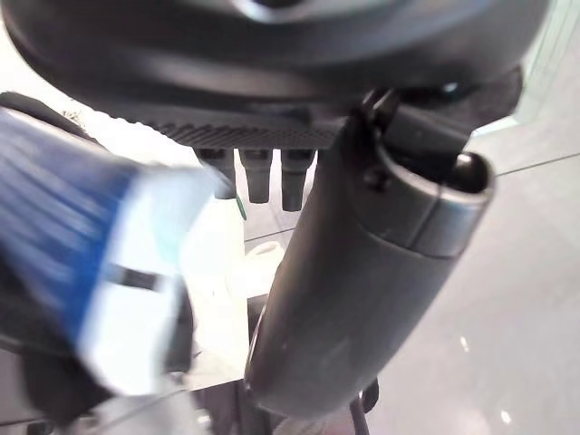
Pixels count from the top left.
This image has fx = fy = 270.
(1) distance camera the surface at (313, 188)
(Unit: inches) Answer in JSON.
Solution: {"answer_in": 2.8}
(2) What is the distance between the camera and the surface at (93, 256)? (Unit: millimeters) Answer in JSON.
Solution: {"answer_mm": 91}
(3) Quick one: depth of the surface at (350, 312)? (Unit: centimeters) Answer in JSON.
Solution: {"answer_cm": 6.5}
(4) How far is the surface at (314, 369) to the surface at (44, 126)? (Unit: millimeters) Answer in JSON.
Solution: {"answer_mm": 122}
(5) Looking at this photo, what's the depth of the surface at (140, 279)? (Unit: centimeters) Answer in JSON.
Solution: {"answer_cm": 9.8}
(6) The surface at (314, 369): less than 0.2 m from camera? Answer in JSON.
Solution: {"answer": true}
